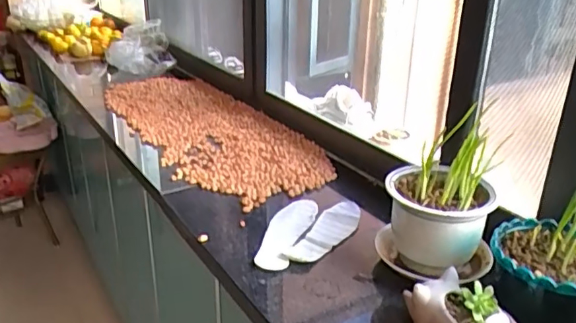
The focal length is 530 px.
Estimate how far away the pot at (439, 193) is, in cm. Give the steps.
Edges: (472, 105), (439, 277)
Real size ≈ 25.4 cm
Size in the image = √((472 - 439)² + (277 - 105)²) = 175 px
Depth = focal length · real size / size in the image = 530 · 25.4 / 175 = 76.9 cm
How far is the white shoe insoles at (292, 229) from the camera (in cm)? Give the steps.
Edges: (258, 267), (348, 200)
Real size ≈ 18.8 cm
Size in the image = √((348 - 258)² + (267 - 200)²) = 112 px
Depth = focal length · real size / size in the image = 530 · 18.8 / 112 = 89.0 cm
